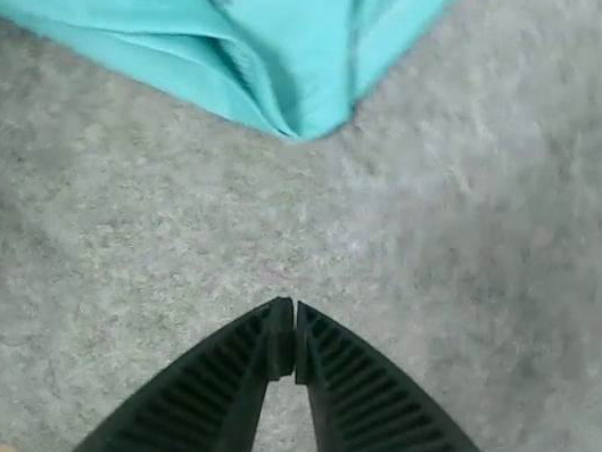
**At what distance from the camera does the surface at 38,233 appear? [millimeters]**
approx. 230 millimeters

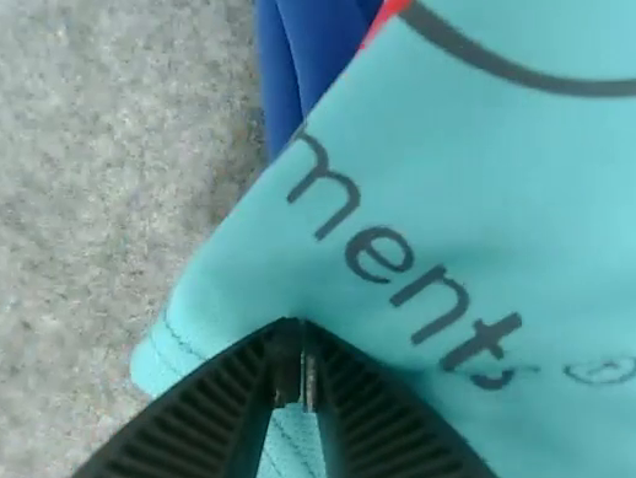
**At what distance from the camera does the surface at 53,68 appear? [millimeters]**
approx. 163 millimeters

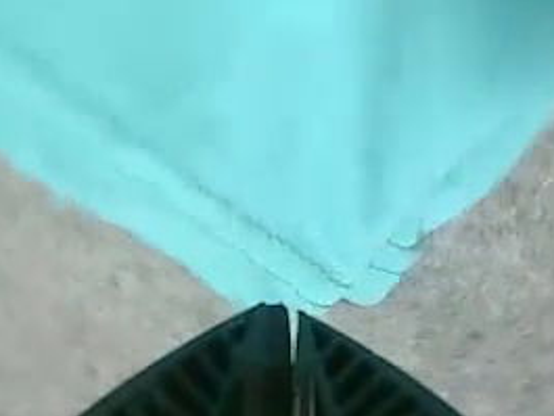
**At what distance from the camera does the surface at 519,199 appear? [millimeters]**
approx. 203 millimeters

